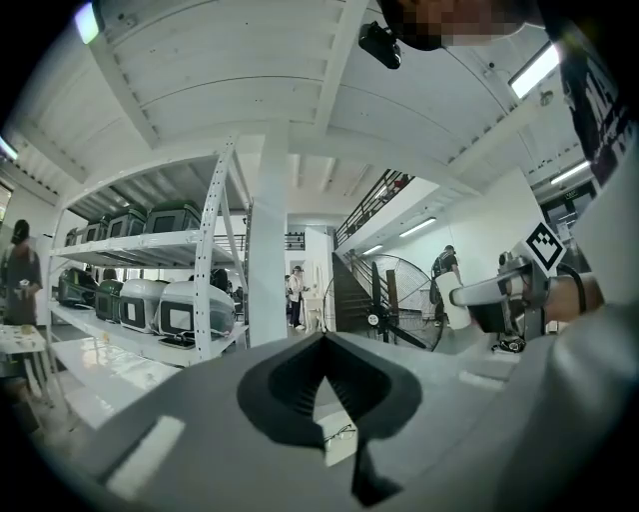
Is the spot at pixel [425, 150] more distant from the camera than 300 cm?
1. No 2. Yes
1

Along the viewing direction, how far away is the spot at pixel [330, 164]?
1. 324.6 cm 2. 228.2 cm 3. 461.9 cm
3

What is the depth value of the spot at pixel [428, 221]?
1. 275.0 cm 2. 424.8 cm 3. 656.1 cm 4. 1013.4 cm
1

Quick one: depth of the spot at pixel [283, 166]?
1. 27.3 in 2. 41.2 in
2

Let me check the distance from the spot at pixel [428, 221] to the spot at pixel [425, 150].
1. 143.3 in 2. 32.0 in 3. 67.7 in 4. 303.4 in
3

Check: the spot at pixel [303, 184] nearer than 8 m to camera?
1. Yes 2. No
1

